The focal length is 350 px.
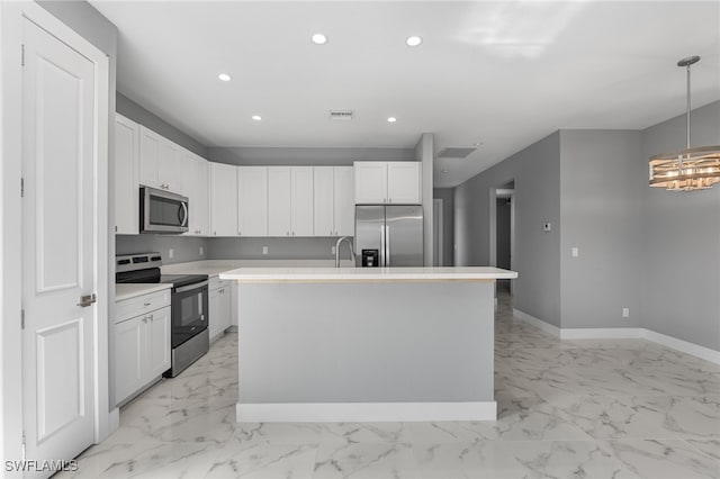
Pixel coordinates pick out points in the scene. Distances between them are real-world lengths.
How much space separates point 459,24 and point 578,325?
4046mm

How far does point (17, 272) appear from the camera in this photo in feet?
5.36

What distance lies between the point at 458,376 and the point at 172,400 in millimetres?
2260

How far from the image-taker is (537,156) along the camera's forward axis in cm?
509

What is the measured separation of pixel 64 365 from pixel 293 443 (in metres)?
1.37

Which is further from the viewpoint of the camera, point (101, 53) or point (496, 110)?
point (496, 110)

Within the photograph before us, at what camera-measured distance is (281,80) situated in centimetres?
309

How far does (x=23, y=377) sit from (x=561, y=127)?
5.45 m

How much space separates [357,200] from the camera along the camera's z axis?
15.6 feet

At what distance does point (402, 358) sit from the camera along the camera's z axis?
248 centimetres

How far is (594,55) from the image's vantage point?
265 cm

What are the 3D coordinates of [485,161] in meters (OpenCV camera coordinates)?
(2.32, -1.45, 6.40)

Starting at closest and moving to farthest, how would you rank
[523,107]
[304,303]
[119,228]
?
[304,303] < [119,228] < [523,107]

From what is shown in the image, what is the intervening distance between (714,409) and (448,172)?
553 cm

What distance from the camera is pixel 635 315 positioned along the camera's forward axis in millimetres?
4551

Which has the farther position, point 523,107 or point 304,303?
point 523,107

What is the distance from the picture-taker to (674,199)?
13.3 feet

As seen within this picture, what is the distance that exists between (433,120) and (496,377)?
113 inches

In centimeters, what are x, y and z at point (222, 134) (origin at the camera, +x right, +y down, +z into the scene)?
(-187, -143, 470)

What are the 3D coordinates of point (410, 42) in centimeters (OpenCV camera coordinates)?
(36, -141, 246)

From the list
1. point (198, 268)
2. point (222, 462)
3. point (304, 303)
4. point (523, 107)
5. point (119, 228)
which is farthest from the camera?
point (198, 268)

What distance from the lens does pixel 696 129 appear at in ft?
12.4

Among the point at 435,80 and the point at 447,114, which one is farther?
the point at 447,114
